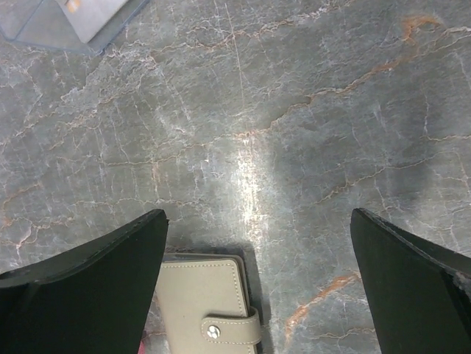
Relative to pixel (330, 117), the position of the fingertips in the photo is lower.
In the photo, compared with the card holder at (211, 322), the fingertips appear higher.
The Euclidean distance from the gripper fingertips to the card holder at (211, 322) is 122 mm.
